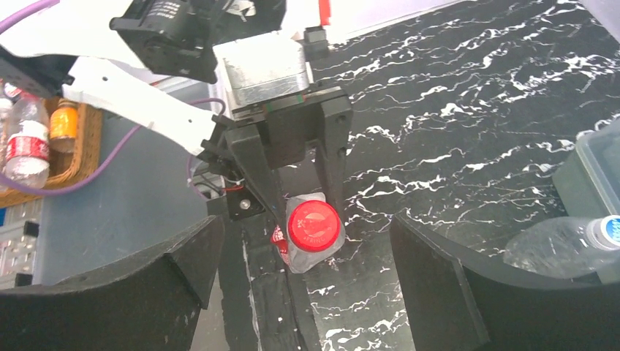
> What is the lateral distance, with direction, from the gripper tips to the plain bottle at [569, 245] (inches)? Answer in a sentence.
The left/right gap between the gripper fingers and the plain bottle at [569, 245] measures 11.2 inches to the right.
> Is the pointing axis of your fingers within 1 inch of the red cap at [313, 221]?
No.
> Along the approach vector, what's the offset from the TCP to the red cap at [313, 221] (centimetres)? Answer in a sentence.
Measured along the approach axis, the fingertips are short of the red cap at [313, 221] by 2.2 centimetres.
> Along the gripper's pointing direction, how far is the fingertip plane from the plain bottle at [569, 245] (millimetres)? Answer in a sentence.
Measured along the approach axis, the fingertips are short of the plain bottle at [569, 245] by 78 millimetres.
